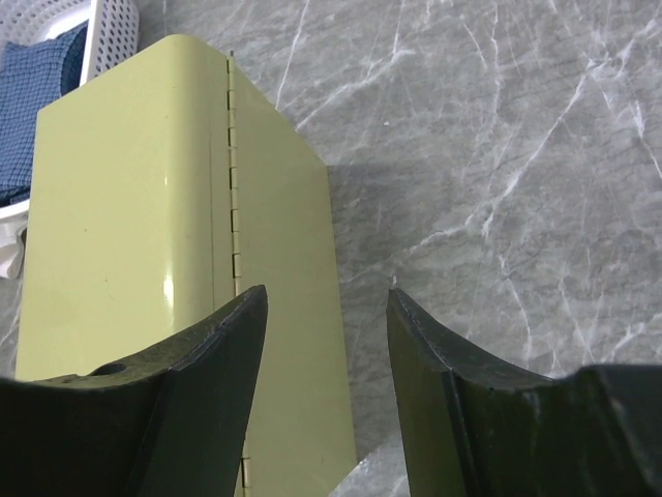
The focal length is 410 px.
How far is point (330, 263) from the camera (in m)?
0.362
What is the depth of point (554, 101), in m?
0.348
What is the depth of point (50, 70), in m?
0.507
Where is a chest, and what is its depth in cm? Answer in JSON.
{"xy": [123, 207], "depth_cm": 21.7}
